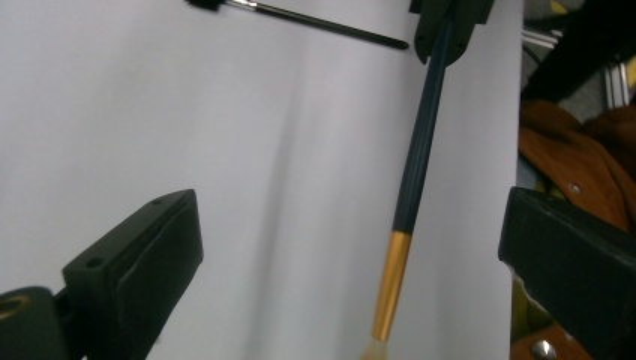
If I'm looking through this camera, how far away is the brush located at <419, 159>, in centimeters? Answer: 11.9 centimeters
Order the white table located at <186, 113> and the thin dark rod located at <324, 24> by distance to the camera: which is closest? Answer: the white table
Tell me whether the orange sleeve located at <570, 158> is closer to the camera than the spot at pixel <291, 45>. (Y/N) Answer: N
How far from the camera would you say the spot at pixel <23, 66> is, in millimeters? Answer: 197 millimeters
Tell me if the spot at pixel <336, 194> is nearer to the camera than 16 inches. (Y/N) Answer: Y
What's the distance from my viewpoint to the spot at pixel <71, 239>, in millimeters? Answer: 171 millimeters
